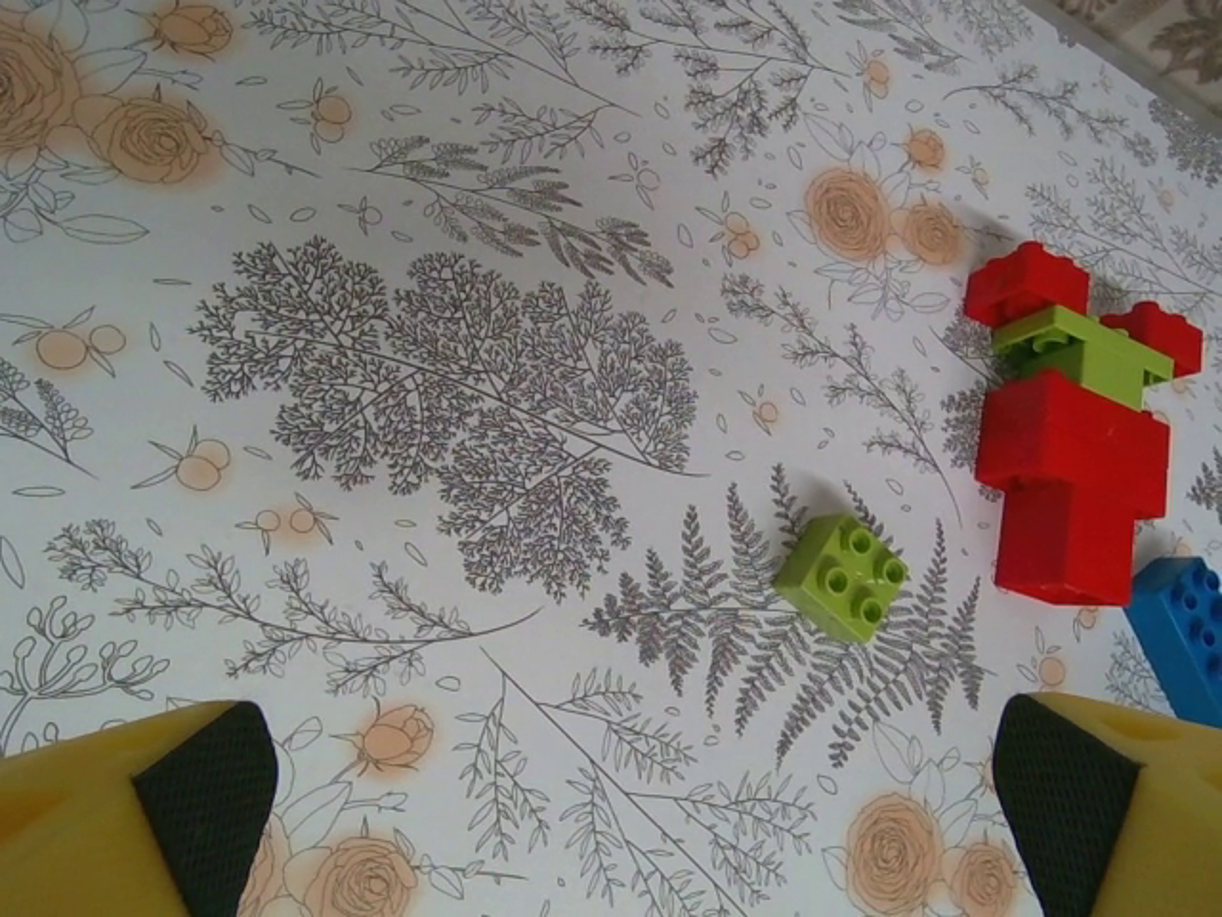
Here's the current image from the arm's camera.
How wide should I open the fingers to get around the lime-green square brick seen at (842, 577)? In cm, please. about 3.6 centimetres
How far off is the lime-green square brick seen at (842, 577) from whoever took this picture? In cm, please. about 24.4 centimetres
